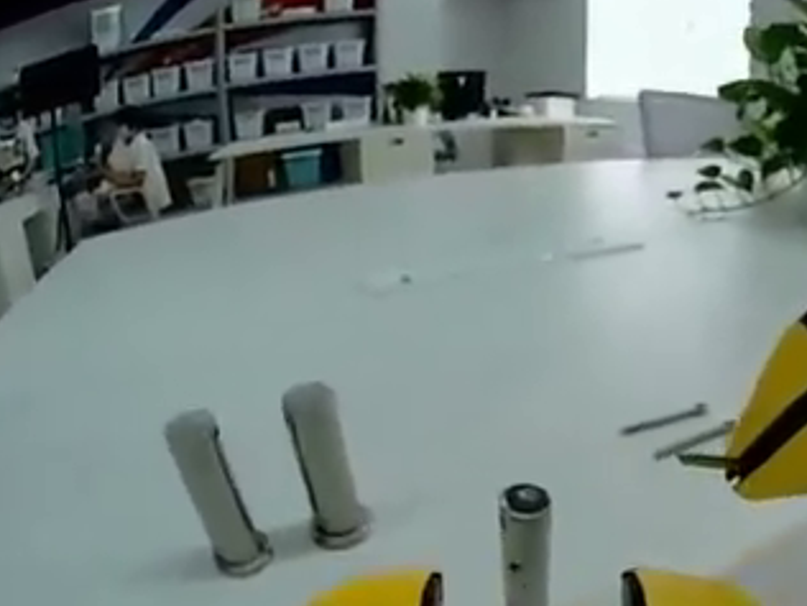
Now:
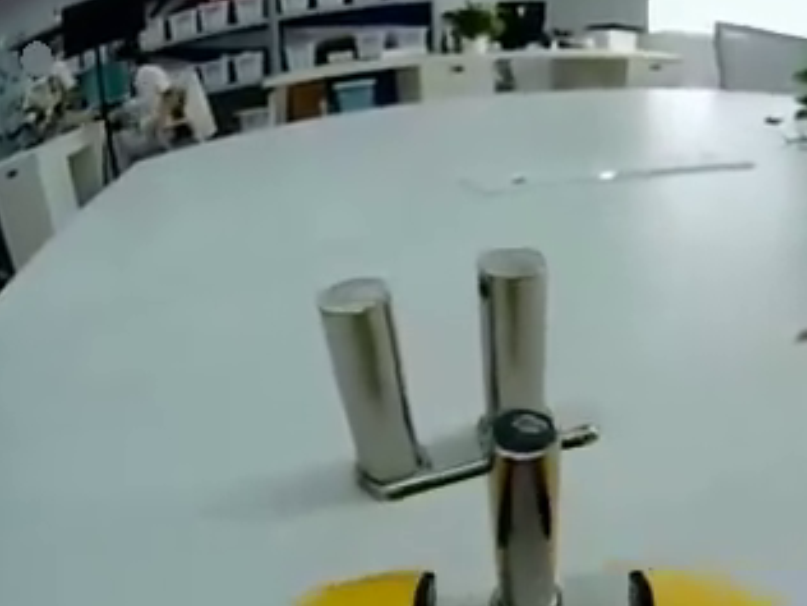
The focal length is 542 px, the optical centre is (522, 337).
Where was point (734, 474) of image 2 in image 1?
hidden
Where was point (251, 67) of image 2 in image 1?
[201, 135]
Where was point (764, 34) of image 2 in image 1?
[691, 98]
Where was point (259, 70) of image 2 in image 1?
[208, 138]
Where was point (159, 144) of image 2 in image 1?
[112, 212]
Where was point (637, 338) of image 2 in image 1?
[469, 439]
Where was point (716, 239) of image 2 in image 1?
[577, 331]
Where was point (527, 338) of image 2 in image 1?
[329, 455]
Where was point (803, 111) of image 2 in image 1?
[703, 183]
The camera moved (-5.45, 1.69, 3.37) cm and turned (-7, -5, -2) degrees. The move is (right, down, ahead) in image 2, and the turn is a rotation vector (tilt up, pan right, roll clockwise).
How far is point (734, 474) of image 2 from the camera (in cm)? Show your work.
Same point in image 1: hidden, so can't triangulate
Depth ≈ 16.5 cm
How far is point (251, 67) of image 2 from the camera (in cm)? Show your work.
Same point in image 1: (201, 135)
Lens distortion: too large to triangulate
Depth ≈ 396.5 cm
